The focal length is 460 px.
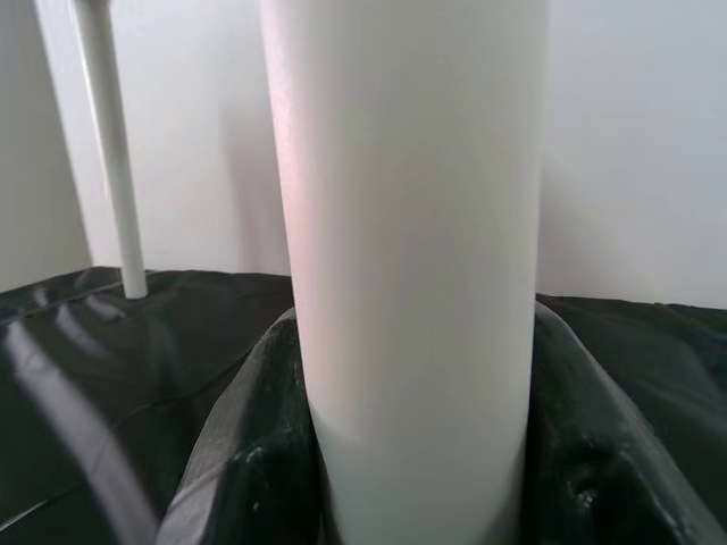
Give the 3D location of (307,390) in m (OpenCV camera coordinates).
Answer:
(-0.008, 0.017, 0.063)

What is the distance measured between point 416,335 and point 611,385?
0.097 ft

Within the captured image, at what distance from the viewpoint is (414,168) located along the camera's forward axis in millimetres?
55

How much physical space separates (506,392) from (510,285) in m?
0.014

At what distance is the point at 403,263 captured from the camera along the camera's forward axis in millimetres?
55

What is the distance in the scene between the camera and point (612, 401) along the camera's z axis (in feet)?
0.193

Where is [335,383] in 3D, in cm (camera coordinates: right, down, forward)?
(-0.4, 1.5, 5.8)

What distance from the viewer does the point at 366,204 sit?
2.20 inches

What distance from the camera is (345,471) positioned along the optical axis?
0.060 m

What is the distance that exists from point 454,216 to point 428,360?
0.057 ft

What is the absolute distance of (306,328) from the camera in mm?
61

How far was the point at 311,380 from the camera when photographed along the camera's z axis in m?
0.061

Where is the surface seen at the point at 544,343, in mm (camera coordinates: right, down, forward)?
(27, 12, 68)

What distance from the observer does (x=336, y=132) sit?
56 mm

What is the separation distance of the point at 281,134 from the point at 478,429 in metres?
0.045

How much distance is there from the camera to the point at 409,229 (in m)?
0.055

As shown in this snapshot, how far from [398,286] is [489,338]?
0.043ft

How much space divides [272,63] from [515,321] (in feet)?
0.150
